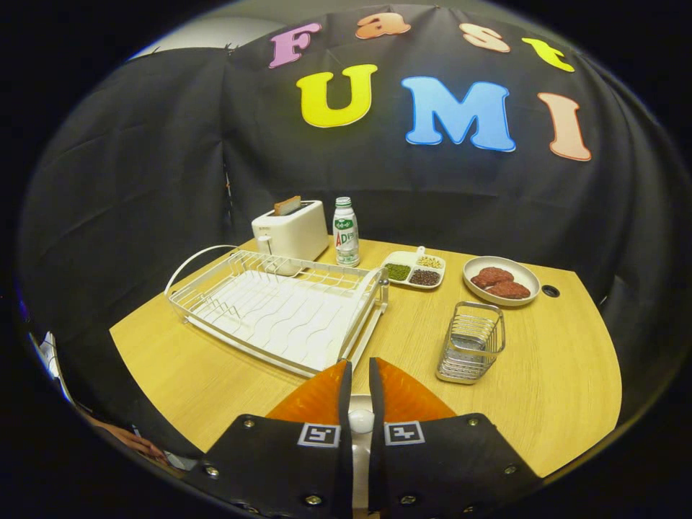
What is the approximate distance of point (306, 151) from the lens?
30.08 inches

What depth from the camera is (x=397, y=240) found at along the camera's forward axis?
2.622 feet

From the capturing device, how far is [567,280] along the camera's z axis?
45.7cm

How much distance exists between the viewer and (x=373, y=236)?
0.827 meters

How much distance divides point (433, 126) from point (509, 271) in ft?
1.768

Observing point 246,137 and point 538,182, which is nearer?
point 538,182

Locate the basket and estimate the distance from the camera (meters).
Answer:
(471, 351), 0.228 meters

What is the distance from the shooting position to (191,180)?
30.83 inches

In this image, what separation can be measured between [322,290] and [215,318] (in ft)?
0.801

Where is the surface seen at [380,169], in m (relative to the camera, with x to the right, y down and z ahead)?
(0.108, -0.334, 0.709)

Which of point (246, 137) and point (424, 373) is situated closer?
point (424, 373)

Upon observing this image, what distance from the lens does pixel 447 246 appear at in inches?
29.11

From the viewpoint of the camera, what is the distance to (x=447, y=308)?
0.436m

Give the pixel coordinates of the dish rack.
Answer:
[278,307]

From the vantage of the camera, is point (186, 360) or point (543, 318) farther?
point (543, 318)

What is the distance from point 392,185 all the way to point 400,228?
0.167m

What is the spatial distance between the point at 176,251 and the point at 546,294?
4.194 ft

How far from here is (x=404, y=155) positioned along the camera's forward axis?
0.660 m

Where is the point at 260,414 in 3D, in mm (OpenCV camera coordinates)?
(-121, 234, 234)
